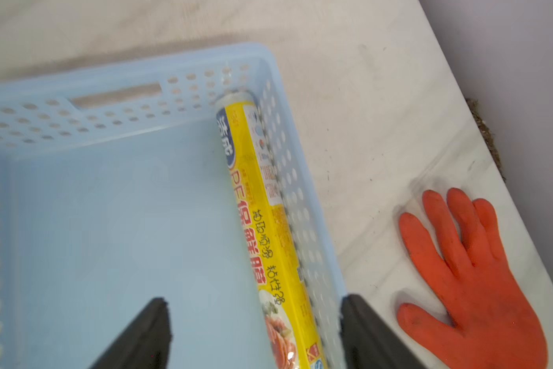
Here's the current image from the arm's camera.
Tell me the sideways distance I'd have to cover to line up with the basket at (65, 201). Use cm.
left by 17.3 cm

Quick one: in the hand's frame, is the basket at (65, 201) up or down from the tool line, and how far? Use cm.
down by 5.1 cm

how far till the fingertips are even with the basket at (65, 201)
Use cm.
13.5 cm

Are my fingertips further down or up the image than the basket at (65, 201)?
down

